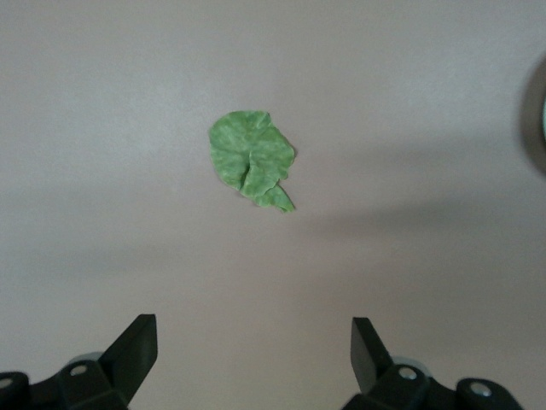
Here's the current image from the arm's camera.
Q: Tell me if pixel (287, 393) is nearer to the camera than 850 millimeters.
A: Yes
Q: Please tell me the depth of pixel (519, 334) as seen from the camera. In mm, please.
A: That's 473 millimeters.
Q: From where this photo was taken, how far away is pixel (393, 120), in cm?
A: Pixel (393, 120) sits about 41.5 centimeters away.
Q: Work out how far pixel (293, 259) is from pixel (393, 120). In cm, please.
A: I'd say 22.5 centimeters.
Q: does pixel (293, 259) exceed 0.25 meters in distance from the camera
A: Yes
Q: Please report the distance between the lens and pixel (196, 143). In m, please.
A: About 0.432 meters.
